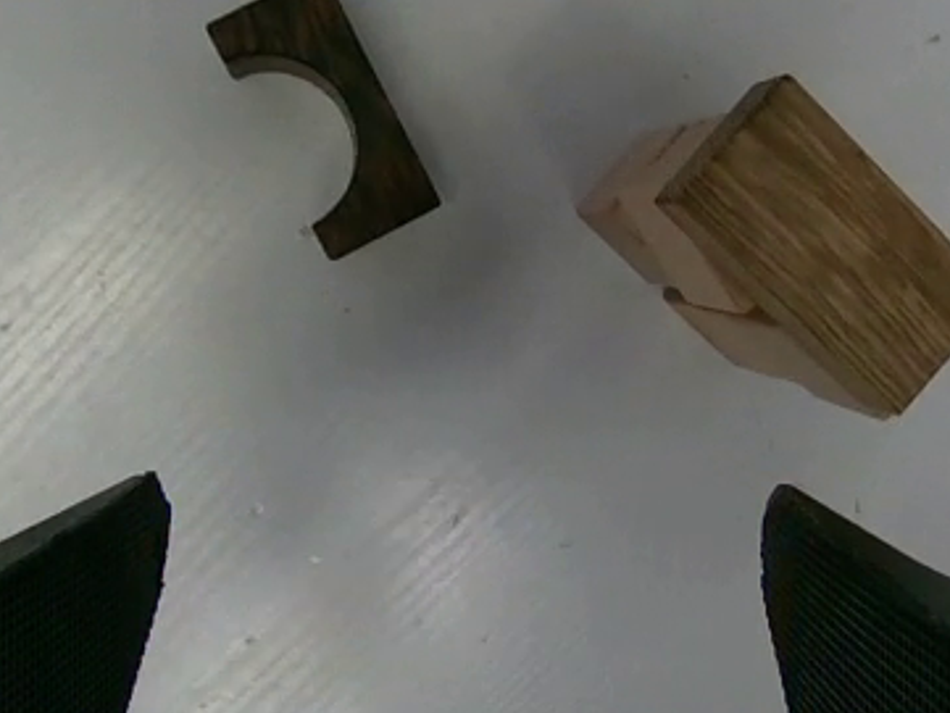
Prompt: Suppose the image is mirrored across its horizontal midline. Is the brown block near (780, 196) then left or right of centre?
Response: Right.

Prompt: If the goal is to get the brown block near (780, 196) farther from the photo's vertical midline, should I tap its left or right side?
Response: Left.

